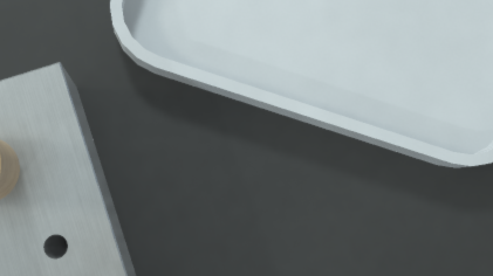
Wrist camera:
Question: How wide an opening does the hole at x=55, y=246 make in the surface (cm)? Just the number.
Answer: 0.8

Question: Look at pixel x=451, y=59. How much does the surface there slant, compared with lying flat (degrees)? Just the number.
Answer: 0

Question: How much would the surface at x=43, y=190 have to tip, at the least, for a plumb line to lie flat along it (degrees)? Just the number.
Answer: 90

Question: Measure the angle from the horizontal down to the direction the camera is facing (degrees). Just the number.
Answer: 81

